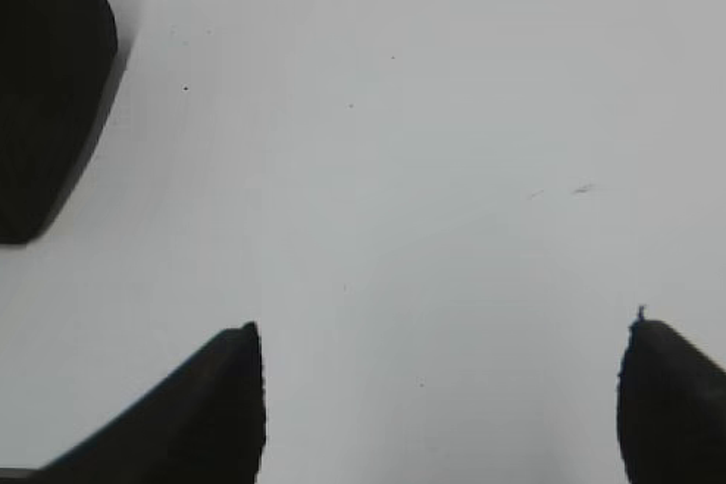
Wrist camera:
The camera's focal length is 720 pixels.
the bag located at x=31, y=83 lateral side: Left.
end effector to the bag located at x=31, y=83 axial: 25.9 centimeters.
